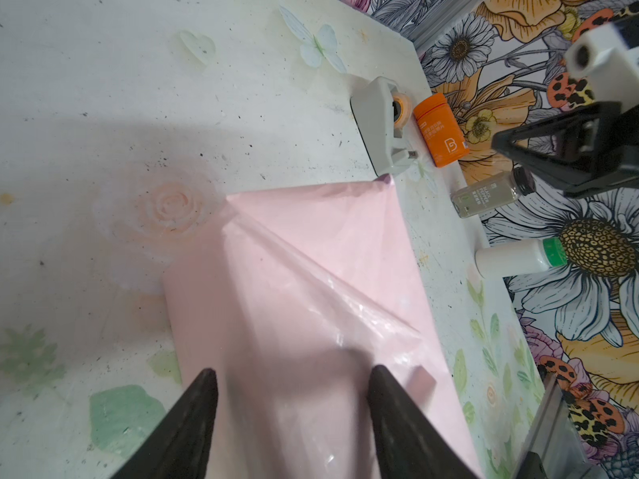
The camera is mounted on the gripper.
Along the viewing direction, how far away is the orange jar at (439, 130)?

around 47.0 cm

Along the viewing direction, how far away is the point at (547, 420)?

around 51.2 cm

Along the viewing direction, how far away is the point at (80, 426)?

around 13.4 cm

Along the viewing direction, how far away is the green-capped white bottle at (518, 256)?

around 45.9 cm

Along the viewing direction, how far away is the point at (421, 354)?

around 11.1 cm

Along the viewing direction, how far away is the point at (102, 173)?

around 16.7 cm

